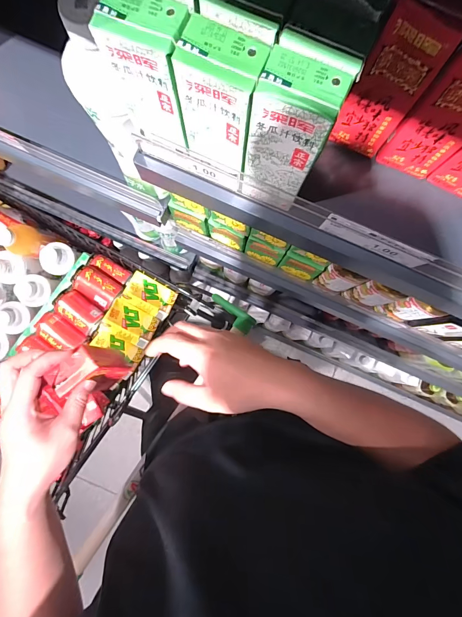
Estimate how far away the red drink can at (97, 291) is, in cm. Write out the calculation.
Edge pixels: (77, 273), (114, 300)
True size ≈ 11.1 cm
Size in pixels = √((114 − 77)² + (300 − 273)²) = 46 px
Focal length ≈ 310 px
Distance = focal length × true size ÷ size in pixels = 310 × 11.1 ÷ 46 = 74.8 cm
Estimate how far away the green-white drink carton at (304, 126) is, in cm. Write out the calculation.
Edge pixels: (322, 44), (250, 197)
True size ≈ 13.8 cm
Size in pixels = √((322 − 250)² + (197 − 44)²) = 169 px
Distance = focal length × true size ÷ size in pixels = 310 × 13.8 ÷ 169 = 25.3 cm
